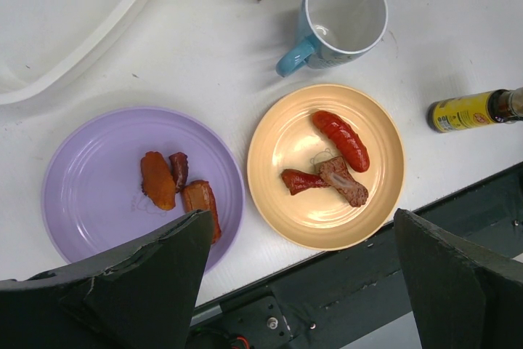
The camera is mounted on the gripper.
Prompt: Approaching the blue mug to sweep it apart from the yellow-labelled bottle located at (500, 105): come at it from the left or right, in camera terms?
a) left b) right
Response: b

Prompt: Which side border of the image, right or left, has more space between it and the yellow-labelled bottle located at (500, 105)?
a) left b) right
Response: a

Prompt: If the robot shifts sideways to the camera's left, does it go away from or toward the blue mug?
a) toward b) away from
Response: b

